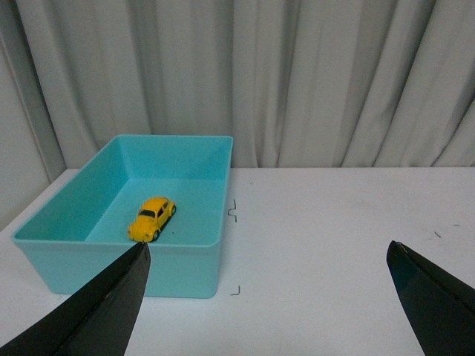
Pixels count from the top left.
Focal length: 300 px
* **forward reach from the jaw tips to the yellow beetle toy seen at x=152, y=218:** 284 mm.
* **the yellow beetle toy seen at x=152, y=218 L/R of the gripper:** Left.
